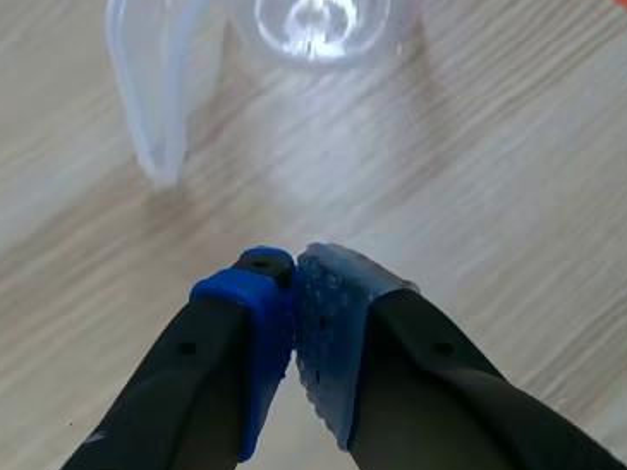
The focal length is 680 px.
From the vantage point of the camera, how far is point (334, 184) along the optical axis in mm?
240

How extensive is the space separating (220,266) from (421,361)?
14.6cm

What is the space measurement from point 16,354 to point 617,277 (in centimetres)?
19.9

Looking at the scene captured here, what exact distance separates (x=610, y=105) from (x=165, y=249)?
16.4cm

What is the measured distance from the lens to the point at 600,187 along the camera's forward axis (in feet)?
0.78

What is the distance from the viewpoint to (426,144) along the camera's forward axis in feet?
0.80

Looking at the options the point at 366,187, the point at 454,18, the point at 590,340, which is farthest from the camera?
the point at 454,18

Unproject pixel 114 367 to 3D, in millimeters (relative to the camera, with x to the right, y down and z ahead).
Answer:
(-66, 44, 216)

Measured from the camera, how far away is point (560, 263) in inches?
8.97

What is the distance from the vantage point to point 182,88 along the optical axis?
25.6 centimetres

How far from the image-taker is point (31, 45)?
0.27m

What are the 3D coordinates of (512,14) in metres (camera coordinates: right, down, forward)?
(0.074, -0.083, 0.264)

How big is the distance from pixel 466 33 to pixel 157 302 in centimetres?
15.2

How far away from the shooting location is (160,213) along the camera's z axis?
0.24m

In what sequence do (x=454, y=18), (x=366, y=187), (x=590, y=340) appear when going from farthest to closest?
(x=454, y=18)
(x=366, y=187)
(x=590, y=340)

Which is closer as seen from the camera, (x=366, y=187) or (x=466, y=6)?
(x=366, y=187)

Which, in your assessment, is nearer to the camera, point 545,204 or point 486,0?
point 545,204

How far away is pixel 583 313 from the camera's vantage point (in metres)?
0.22

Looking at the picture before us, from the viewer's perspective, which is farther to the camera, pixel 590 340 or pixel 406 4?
pixel 406 4

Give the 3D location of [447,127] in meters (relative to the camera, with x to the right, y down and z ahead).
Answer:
(0.047, -0.038, 0.247)

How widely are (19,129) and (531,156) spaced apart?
18.9 cm

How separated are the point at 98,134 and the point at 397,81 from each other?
0.372ft

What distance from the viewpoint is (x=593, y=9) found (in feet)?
0.87
